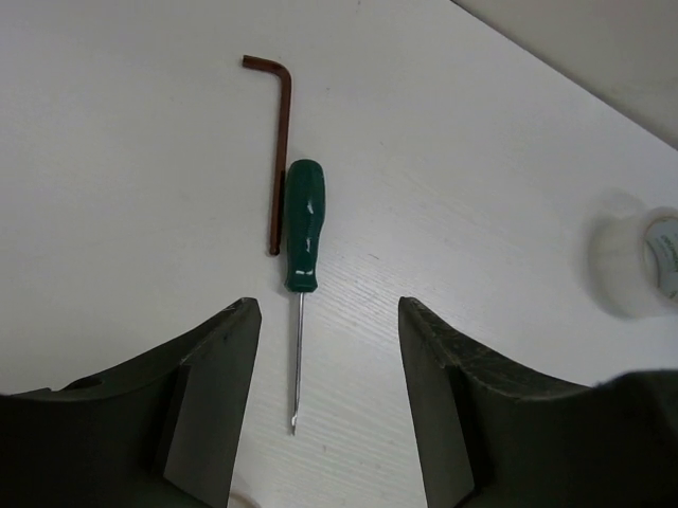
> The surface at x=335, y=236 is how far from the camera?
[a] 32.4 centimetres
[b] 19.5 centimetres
a
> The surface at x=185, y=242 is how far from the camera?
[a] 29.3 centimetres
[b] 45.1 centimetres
a
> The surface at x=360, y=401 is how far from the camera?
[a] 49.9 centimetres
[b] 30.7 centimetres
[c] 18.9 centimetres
b
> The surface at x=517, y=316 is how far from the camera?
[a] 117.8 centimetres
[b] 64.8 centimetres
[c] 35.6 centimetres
c
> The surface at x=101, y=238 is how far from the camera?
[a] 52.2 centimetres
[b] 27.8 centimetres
b
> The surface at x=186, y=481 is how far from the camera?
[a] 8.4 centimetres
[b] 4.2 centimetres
a
